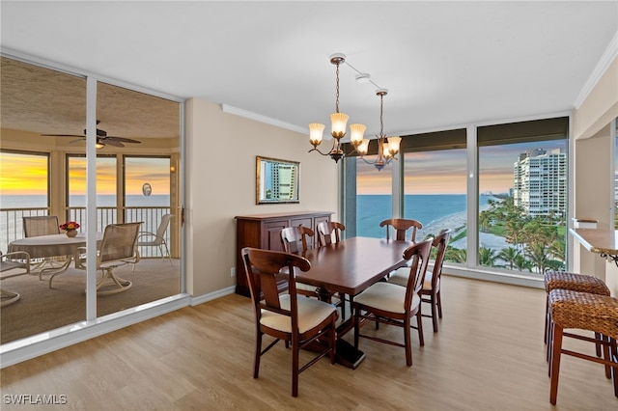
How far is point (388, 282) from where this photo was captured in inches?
121

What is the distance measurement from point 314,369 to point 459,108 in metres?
3.64

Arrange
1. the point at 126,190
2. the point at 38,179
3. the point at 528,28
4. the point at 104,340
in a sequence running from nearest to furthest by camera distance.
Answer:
the point at 528,28
the point at 104,340
the point at 38,179
the point at 126,190

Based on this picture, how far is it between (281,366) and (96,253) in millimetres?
2126

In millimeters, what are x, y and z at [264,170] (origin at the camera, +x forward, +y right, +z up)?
(4484, -681, 534)

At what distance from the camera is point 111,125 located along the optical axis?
4.50 meters

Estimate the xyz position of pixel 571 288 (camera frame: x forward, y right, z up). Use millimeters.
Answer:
(2289, 2029, -646)

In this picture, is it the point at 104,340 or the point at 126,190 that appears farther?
the point at 126,190

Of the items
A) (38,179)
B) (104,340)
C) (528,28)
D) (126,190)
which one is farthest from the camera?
(126,190)

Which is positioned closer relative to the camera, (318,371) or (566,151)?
(318,371)

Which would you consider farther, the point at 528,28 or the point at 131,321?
the point at 131,321

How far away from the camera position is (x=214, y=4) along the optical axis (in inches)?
71.1

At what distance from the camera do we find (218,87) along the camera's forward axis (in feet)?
10.5

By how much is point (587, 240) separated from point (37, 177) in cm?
519

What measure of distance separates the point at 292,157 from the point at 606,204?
4.25m

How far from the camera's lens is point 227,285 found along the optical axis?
13.1 ft

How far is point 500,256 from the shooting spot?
467 centimetres

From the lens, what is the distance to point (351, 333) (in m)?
2.86

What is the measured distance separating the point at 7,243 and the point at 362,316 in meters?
3.67

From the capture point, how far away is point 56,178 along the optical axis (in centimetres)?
375

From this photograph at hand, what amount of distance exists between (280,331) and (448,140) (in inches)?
174

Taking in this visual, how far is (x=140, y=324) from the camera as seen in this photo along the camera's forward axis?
3.03m

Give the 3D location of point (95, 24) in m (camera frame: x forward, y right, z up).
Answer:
(2.02, -1.46, 1.24)
